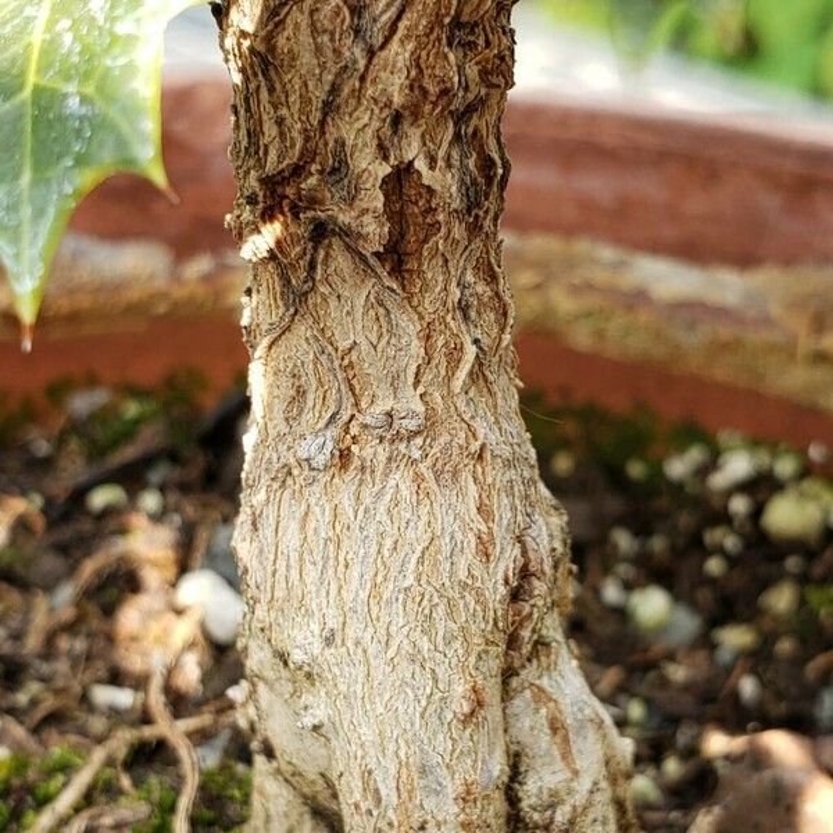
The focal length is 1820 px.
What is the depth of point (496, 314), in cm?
16.1
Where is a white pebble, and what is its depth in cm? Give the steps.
Location: (213, 604)
Edge pixels: (189, 572), (236, 637)
Apparent span = sqrt((236 - 189)**2 + (637 - 572)**2) = 80 px
Actual span ~ 1.0 cm
Depth = focal length * actual span / apparent span = 1820 * 1.0 / 80 = 22.8 cm
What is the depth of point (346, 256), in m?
0.156
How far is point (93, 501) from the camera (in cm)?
25.5
